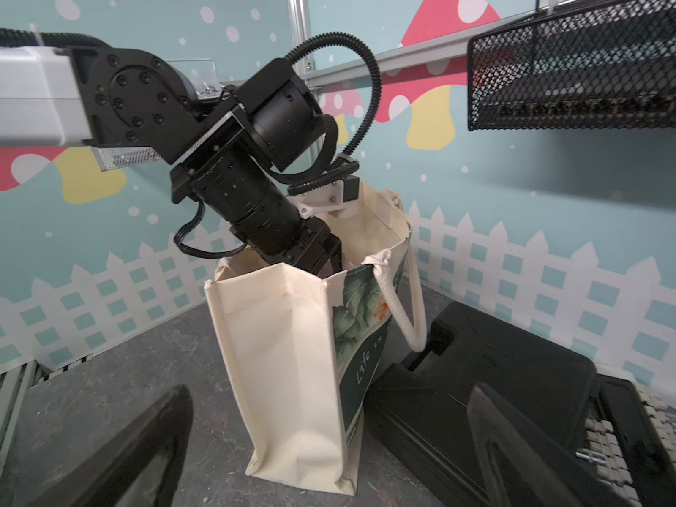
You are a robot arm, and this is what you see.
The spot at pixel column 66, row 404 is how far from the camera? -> 18.2 inches
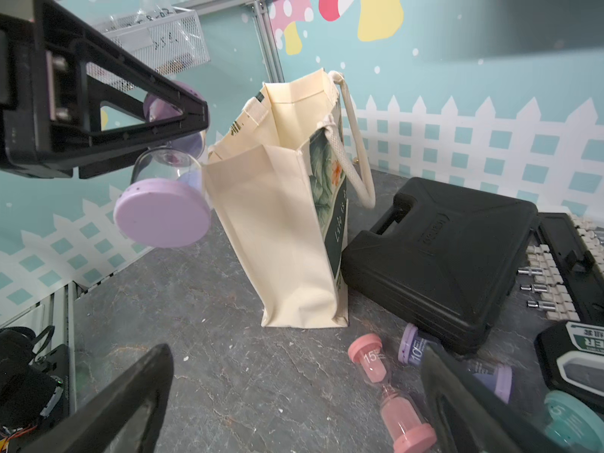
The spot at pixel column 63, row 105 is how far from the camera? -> 4.3 inches
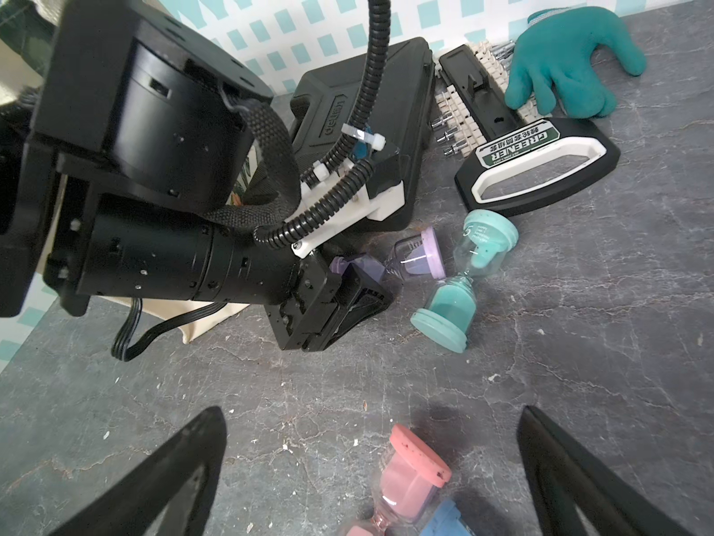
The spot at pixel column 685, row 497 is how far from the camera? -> 5.9 inches
